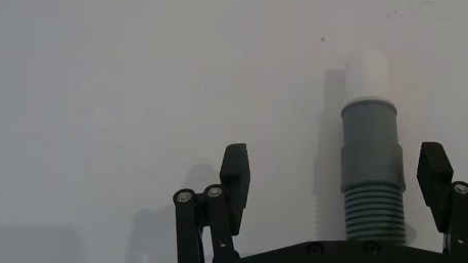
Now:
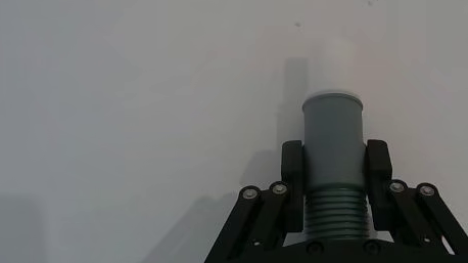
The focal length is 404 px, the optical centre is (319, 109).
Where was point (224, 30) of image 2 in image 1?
[259, 48]
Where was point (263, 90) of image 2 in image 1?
[298, 101]
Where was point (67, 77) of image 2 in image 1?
[124, 98]
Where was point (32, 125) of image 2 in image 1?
[96, 141]
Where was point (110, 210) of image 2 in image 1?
[167, 214]
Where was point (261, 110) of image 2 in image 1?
[297, 119]
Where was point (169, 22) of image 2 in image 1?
[210, 44]
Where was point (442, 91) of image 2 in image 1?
[466, 94]
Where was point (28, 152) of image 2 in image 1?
[94, 166]
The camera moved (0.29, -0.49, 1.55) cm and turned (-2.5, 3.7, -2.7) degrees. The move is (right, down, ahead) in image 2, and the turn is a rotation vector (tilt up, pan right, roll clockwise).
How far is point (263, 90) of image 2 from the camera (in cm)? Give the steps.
Match in image 1: (298, 101)
Lens distortion: small
Without the rotation = (298, 101) rotated by (2.5, -3.7, 2.7) degrees = (272, 82)
Shift in x = 272 - 263 = 9 px, too small to triangulate
Depth: about 19.4 cm
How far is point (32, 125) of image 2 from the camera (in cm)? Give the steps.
Match in image 1: (96, 141)
Lens distortion: too large to triangulate
Depth: about 17.3 cm
